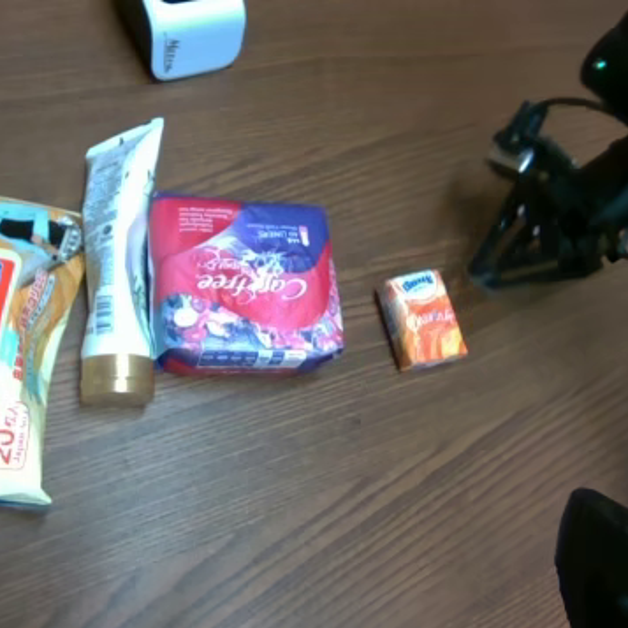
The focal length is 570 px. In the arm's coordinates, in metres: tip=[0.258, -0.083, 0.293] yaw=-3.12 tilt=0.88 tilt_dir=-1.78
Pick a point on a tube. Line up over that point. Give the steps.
Tube: pixel (116, 359)
Where the gripper would land: (119, 543)
Error right in the image ≈ -0.015 m
Error up in the image ≈ 0.107 m
Image right, in the arm's axes = (cos(yaw), sin(yaw)) = (cos(-3.12), sin(-3.12)) = (-1.000, -0.022)
Image up, in the arm's axes = (-sin(yaw), cos(yaw)) = (0.022, -1.000)
Move = error right · image right + error up · image up = -0.015 · (-1.000, -0.022) + 0.107 · (0.022, -1.000) = (0.017, -0.107) m
New position = tip + move = (0.258, -0.083) + (0.017, -0.107) = (0.275, -0.190) m
Length of the move = √(0.017² + (-0.107)²) = 0.108 m
Lined up to begin with (within 0.02 m)? 0.108 ≥ 0.02, so no
